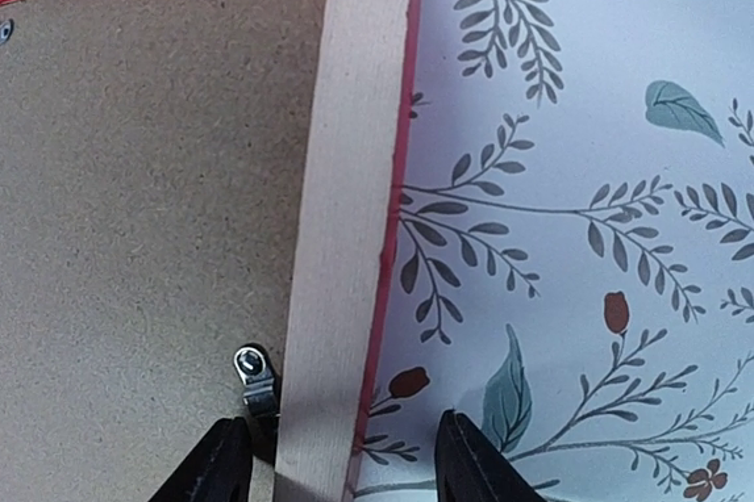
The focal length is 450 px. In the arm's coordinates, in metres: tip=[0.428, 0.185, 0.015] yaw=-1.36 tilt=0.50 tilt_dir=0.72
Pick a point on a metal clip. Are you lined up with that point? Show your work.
Metal clip: at (261, 396)
Where the gripper would land: (341, 438)
Error right in the picture ~ -0.019 m
Error up in the picture ~ 0.009 m
Picture right, in the arm's axes = (cos(yaw), sin(yaw)) = (cos(-1.36), sin(-1.36)) = (0.209, -0.978)
Picture up, in the arm's axes = (-sin(yaw), cos(yaw)) = (0.978, 0.209)
Move = error right * picture right + error up * picture up = -0.019 * (0.209, -0.978) + 0.009 * (0.978, 0.209) = (0.005, 0.020) m
Target = tip + move = (0.428, 0.185) + (0.005, 0.020) = (0.433, 0.205) m
Distance to move = sqrt(0.005**2 + 0.020**2) = 0.021 m
Lined up (within 0.02 m)? 0.021 >= 0.02, so no
